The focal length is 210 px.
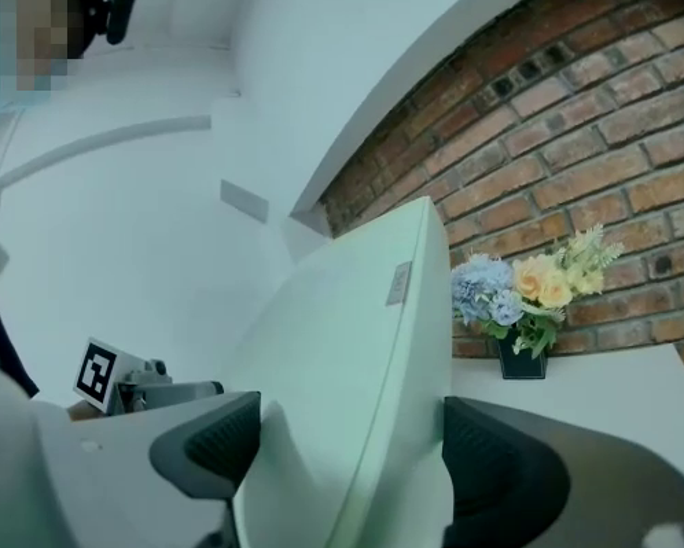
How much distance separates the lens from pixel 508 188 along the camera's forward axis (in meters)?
0.332

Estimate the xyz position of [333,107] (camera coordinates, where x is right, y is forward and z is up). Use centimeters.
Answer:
(-2.6, 45.5, 41.7)

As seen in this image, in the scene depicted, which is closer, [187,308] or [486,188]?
[486,188]

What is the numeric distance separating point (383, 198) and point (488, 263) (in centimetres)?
42.6

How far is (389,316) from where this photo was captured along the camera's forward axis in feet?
0.289

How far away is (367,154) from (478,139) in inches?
13.12

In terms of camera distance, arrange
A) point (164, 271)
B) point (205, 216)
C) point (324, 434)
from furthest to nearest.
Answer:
point (205, 216) > point (164, 271) > point (324, 434)

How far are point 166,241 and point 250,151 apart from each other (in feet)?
1.650

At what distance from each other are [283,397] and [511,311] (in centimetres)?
26.3

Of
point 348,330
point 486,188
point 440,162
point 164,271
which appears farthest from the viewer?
point 164,271

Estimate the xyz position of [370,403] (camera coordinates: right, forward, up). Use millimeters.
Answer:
(9, 60, -42)

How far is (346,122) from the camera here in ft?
1.449

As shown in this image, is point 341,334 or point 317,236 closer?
point 341,334

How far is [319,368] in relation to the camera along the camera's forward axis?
0.296 feet

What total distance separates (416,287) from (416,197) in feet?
1.624

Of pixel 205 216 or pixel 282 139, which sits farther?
pixel 205 216

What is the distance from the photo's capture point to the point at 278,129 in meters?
0.687

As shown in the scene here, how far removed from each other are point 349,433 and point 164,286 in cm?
87.0

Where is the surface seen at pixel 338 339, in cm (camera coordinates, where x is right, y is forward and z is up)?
(-0.2, 9.6, -3.1)

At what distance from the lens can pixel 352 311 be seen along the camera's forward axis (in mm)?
104

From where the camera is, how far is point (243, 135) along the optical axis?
81.7 cm

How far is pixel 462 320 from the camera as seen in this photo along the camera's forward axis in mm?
480

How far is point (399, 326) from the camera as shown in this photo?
8.0 centimetres
